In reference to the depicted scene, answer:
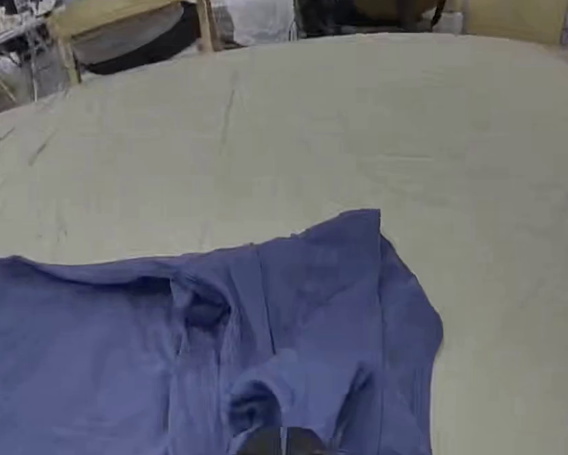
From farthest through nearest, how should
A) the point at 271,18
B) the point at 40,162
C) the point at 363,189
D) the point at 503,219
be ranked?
the point at 271,18
the point at 40,162
the point at 363,189
the point at 503,219

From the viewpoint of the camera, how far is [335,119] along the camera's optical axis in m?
0.56

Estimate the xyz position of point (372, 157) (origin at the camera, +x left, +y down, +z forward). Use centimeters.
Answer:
(-11.0, -8.8, 47.3)

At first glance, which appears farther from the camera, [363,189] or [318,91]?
[318,91]

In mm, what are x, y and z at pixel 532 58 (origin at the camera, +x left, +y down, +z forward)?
(-626, -446, 803)

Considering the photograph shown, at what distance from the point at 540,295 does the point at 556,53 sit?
993 mm

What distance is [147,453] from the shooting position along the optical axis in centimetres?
22.5

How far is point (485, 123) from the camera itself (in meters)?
0.52

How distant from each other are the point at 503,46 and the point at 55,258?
1.11m

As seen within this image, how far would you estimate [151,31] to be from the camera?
1092mm

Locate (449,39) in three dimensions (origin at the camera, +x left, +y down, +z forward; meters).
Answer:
(-0.441, -0.519, 0.919)

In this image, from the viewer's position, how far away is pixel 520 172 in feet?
1.39

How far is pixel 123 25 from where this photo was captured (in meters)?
1.04

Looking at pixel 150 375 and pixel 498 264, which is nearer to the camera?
pixel 150 375

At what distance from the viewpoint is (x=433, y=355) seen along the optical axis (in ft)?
0.87

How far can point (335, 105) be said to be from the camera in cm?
60.9

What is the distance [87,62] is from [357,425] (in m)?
1.38

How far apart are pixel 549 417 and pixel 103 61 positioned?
1.40m

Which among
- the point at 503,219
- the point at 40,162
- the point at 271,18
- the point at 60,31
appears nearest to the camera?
the point at 503,219

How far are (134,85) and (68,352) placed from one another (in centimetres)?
73.7

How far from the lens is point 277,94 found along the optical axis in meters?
0.67

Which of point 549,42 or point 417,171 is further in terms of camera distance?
point 549,42

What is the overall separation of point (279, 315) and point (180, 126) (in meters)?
0.44
